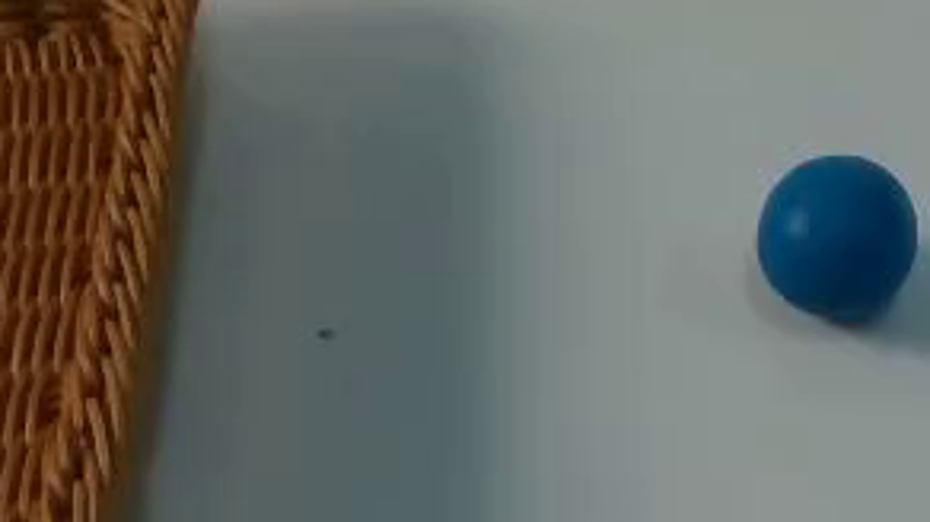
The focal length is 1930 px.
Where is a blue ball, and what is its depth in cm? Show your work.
Pixel: (836, 243)
Edges: (837, 157), (837, 319)
Size in the image = 319 − 157 = 162 px
Physical size ≈ 4.3 cm
Distance = focal length × physical size / size in the image = 1930 × 4.3 / 162 = 51.2 cm
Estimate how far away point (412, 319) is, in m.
0.54
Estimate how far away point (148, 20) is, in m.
0.55
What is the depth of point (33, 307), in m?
0.54
